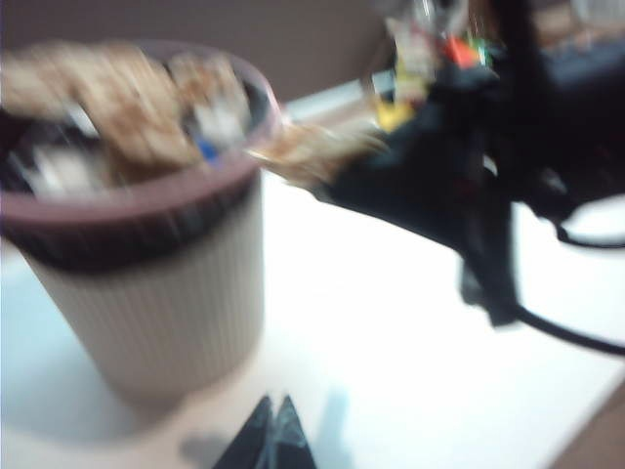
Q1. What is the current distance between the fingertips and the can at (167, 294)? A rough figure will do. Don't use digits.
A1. Two hundred sixty-eight millimetres.

